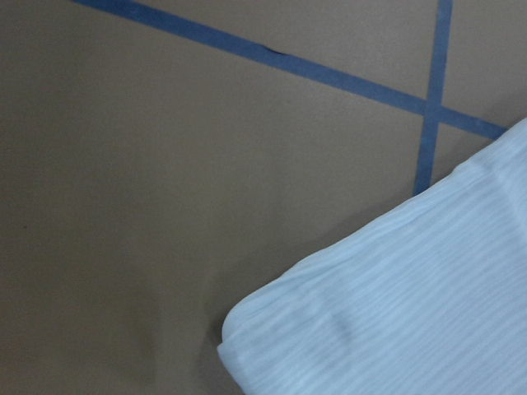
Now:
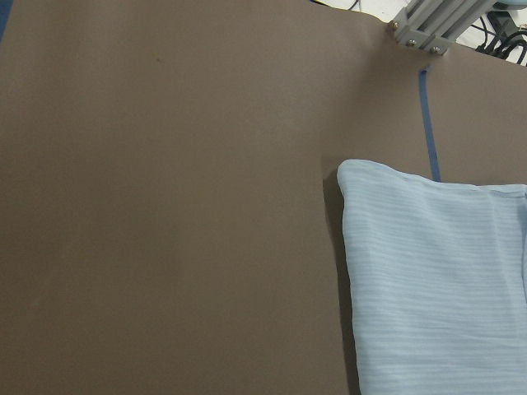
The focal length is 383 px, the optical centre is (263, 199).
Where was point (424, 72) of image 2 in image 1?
out of view
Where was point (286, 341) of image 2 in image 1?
out of view
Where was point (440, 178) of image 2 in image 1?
out of view
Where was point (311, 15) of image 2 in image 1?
out of view
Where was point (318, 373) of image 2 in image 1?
out of view
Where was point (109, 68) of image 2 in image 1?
out of view
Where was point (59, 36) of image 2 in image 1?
out of view
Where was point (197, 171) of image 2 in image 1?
out of view
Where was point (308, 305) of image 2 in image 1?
out of view
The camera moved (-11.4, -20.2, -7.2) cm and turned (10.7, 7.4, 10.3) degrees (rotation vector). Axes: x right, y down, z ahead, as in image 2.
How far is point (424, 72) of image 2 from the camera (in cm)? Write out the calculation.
Match in image 1: out of view, so can't triangulate
Estimated depth ≈ 42.8 cm
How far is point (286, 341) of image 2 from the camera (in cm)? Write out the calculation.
Match in image 1: out of view, so can't triangulate
Estimated depth ≈ 28.0 cm
